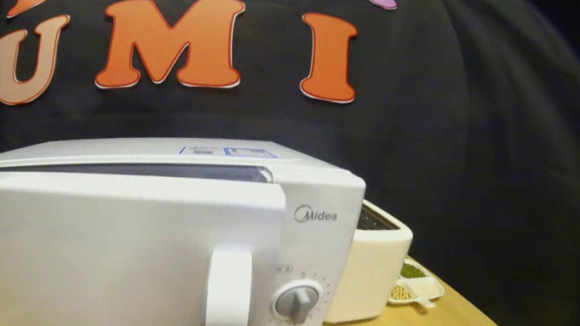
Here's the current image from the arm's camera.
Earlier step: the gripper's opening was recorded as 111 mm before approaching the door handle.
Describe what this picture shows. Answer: A white Midea microwave sits on a wooden table beside another pale appliance and a small dish, in front of a black backdrop with orange letters on it.
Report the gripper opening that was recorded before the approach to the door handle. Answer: The recorded gripper opening was 111 mm.
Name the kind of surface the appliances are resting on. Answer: A light wooden tabletop
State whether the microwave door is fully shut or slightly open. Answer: The microwave door appears to be slightly open.
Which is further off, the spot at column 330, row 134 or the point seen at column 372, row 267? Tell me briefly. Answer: I think the spot at column 330, row 134.
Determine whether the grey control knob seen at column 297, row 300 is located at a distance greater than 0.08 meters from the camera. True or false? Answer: true
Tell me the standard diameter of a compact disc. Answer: A standard compact disc is 12 centimetres in diameter.
